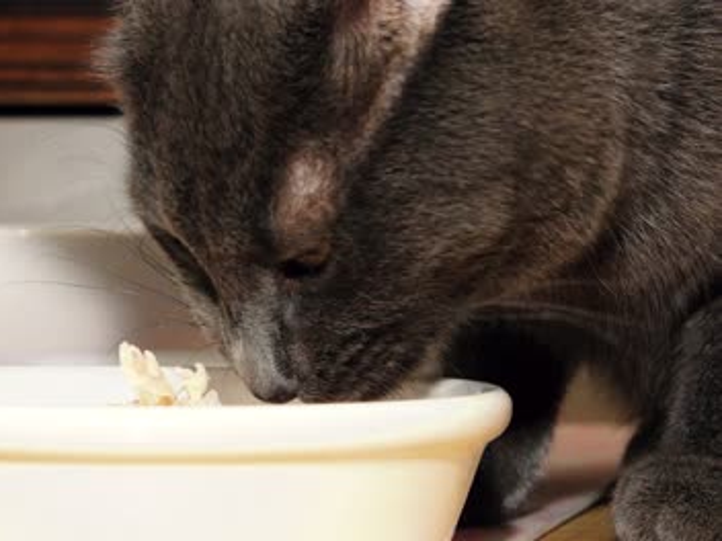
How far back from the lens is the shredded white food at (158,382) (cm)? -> 50.9cm.
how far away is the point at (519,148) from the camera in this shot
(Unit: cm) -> 49.9cm.
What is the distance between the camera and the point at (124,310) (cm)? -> 63.2cm.
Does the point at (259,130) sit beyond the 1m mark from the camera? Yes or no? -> No.
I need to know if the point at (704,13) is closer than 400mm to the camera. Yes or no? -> No.
